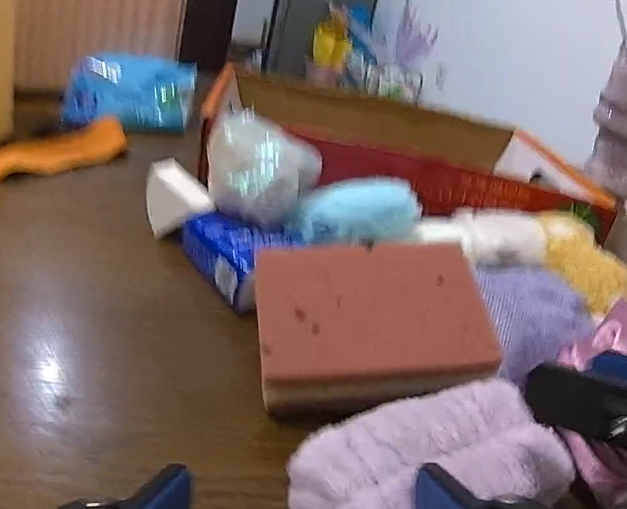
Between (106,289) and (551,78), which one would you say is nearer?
(106,289)

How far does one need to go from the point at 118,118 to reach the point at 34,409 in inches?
15.61

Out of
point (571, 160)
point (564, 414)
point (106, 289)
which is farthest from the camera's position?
point (571, 160)

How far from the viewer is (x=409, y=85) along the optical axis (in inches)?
86.76

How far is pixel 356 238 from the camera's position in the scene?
316 millimetres

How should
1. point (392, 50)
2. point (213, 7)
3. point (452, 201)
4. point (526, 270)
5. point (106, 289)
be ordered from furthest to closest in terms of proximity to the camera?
point (213, 7)
point (392, 50)
point (452, 201)
point (526, 270)
point (106, 289)

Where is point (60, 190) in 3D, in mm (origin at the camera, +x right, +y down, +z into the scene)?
(-185, -52, 378)

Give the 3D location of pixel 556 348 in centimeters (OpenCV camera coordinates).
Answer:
(12.8, 4.6, 26.8)

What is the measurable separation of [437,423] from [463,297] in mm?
77

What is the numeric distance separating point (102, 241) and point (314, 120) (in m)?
0.320

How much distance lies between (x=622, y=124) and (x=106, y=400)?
2.671 feet

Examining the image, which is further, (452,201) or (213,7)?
(213,7)

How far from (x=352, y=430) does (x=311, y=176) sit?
0.594ft

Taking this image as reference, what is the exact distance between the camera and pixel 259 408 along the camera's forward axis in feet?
0.737

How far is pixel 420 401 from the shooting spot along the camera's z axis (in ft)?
0.605

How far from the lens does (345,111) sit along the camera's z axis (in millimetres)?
585

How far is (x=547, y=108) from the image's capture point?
1375 mm

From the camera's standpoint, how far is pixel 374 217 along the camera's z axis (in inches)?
12.52

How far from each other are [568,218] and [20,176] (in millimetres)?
417

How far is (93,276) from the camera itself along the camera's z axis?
288 millimetres

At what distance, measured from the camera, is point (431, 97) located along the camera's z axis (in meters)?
2.096

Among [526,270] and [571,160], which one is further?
[571,160]

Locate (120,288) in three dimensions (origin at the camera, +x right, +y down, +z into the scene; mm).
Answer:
(-103, 16, 282)
